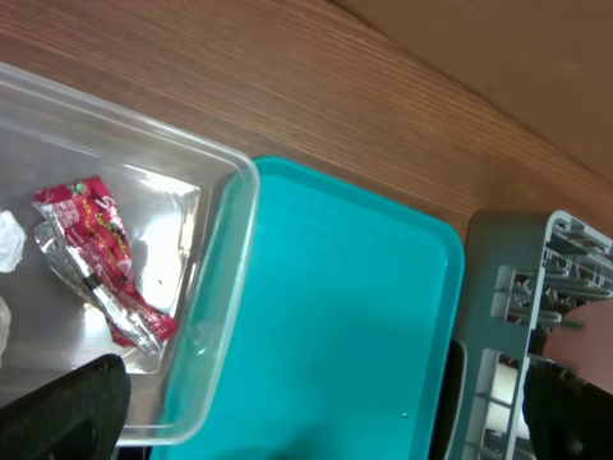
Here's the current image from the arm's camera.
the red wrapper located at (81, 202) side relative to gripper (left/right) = left
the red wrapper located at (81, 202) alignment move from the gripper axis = 0.172 metres left / 0.037 metres down
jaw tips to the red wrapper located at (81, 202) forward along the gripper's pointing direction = 0.196 metres
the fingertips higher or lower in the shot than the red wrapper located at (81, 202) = lower
